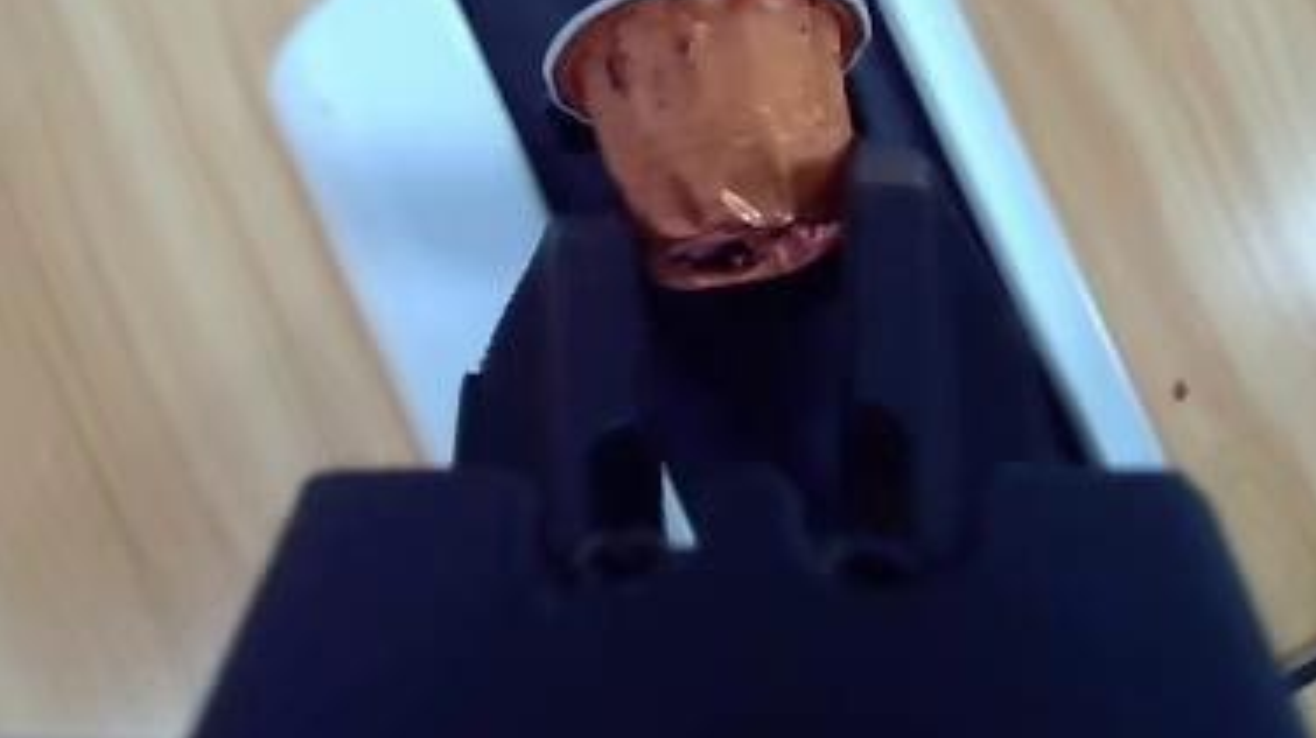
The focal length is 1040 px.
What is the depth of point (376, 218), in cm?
12.9
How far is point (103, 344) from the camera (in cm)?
30.0
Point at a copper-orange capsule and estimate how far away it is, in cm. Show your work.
Location: (708, 124)
Endpoints: (598, 150), (851, 117)
Span in pixels = sqrt((851 - 598)**2 + (150 - 117)**2) = 255 px
True span ~ 2.8 cm
Distance from the camera = focal length * true span / span in pixels = 1040 * 2.8 / 255 = 11.4 cm
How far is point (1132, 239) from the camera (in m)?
0.39
